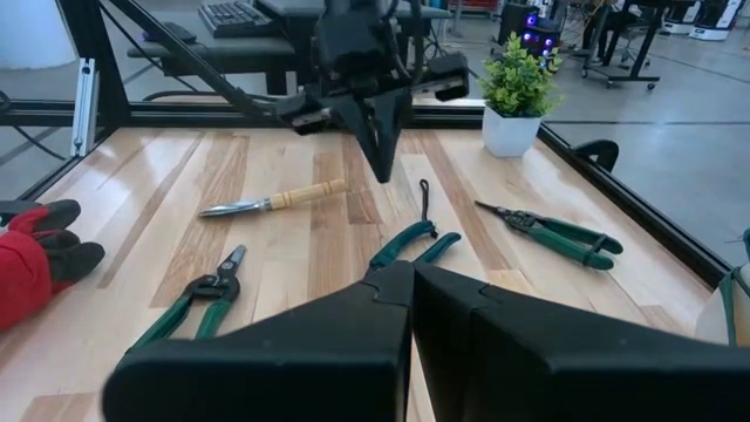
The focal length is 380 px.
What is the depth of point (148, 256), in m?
0.374
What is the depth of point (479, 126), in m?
0.704
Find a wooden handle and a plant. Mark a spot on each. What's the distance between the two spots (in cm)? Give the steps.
Wooden handle: at (319, 191), depth ~ 46.3 cm
Plant: at (517, 86), depth ~ 53.9 cm
Offset across the image ~ 31.0 cm
Depth offset = 53.9 - 46.3 = 7.6 cm
Straight-line distance = sqrt(offset across the image**2 + depth offset**2) = sqrt(31.0**2 + 7.6**2) = 31.9 cm
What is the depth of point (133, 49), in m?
0.626
